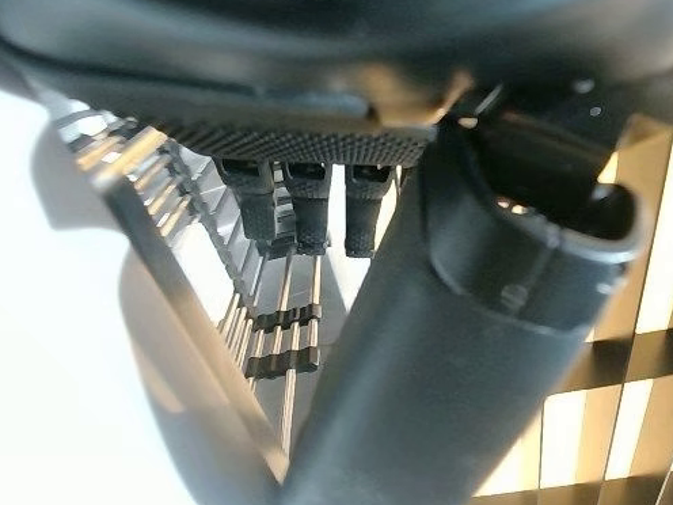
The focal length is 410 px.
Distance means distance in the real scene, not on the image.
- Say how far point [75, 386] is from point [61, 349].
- 0.6 centimetres
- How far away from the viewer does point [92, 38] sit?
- 6.1 centimetres
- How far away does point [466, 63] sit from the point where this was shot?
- 5.3 centimetres
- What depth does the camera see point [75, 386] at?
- 6.8 centimetres
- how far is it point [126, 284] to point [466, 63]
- 6.7 centimetres
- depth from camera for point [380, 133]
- 7.3 centimetres
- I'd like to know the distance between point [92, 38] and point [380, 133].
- 4.3 centimetres
